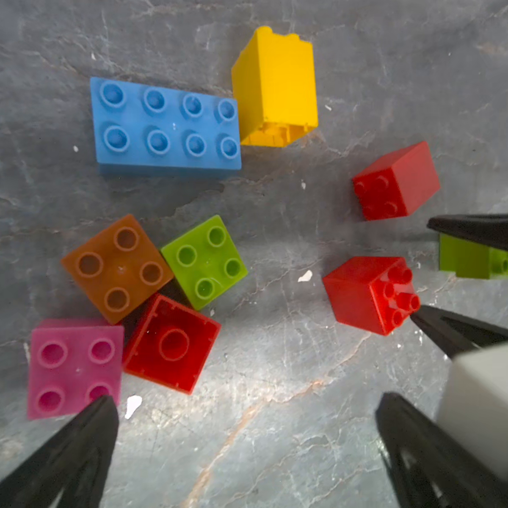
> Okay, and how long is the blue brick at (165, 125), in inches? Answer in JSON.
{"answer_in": 2.5}
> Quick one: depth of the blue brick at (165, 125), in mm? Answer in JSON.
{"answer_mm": 124}
